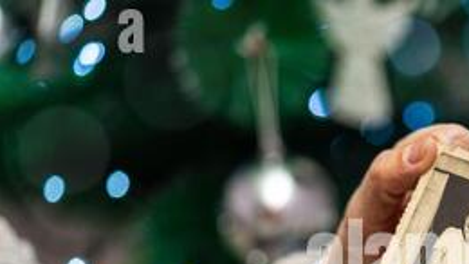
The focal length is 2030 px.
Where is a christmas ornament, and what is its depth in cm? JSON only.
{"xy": [275, 179], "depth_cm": 126.8}
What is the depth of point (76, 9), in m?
1.025
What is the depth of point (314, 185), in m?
1.265
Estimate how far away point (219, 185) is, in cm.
134.5
